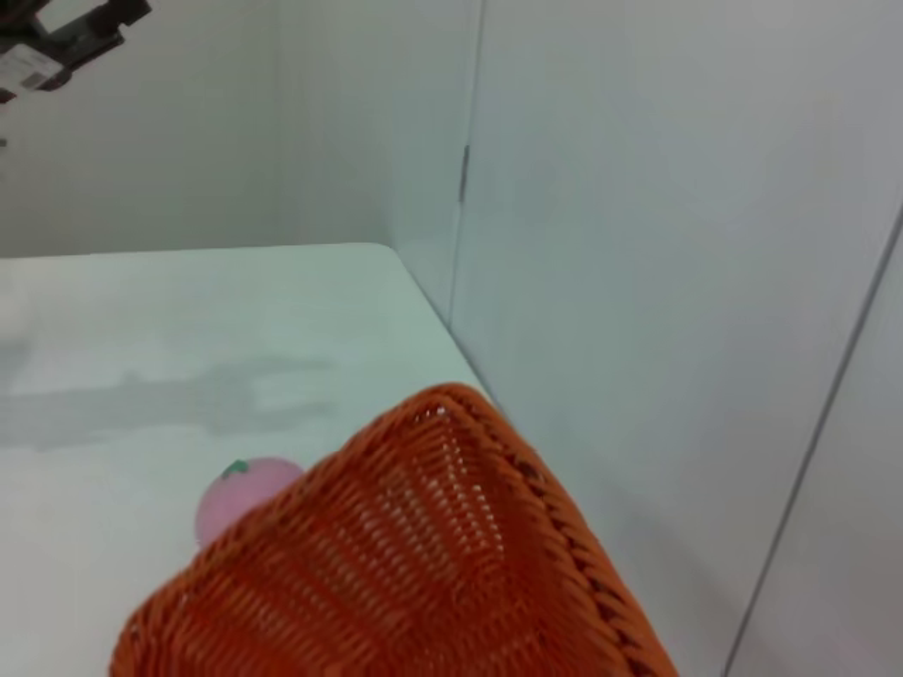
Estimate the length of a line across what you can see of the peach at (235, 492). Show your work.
True size: about 5.9 cm
Opposite edges: (194, 523), (282, 458)
Size in pixels = sqrt((282 - 194)^2 + (523 - 458)^2) = 109 px
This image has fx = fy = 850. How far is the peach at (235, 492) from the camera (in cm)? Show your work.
Distance = focal length * true size / size in pixels = 850 * 5.9 / 109 = 46.0 cm
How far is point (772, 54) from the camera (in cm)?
35.1
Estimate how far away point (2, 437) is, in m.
0.573
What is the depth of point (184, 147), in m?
1.193
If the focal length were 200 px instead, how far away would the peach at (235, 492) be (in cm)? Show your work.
Distance = focal length * true size / size in pixels = 200 * 5.9 / 109 = 10.8 cm
